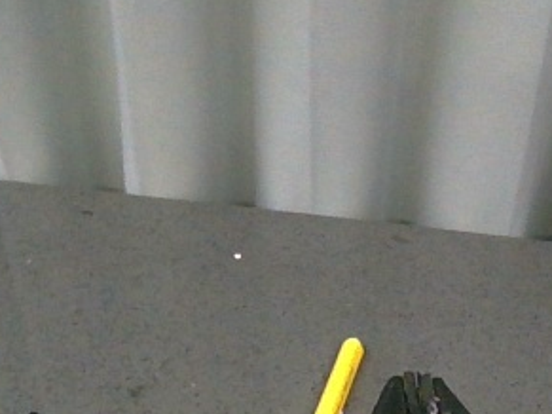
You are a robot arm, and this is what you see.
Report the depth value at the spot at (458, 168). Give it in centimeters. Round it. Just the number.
64
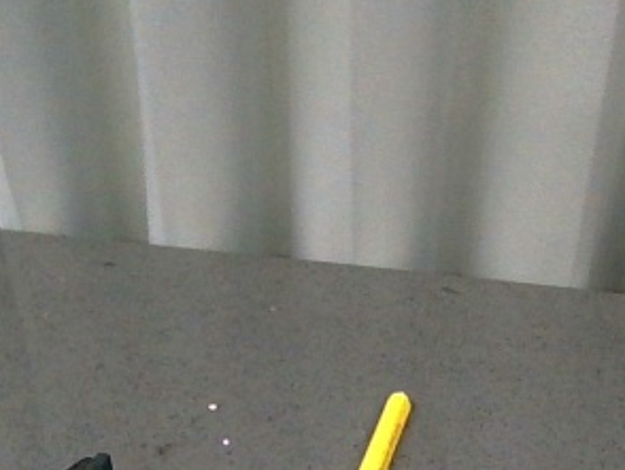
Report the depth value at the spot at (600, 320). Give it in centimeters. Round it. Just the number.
64
